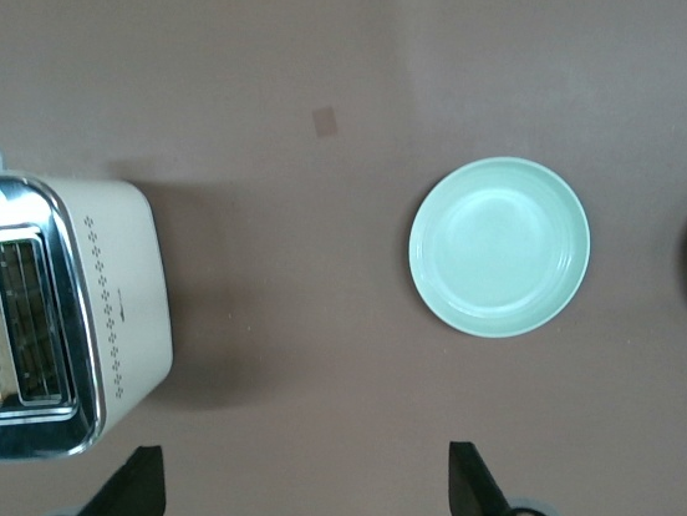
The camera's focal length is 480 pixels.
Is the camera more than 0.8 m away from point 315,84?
no
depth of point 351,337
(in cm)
57.4 cm
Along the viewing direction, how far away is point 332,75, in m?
0.537 m
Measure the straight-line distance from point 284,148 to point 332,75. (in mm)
96 mm
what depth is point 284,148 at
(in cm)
54.9 cm
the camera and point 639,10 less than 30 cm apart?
no
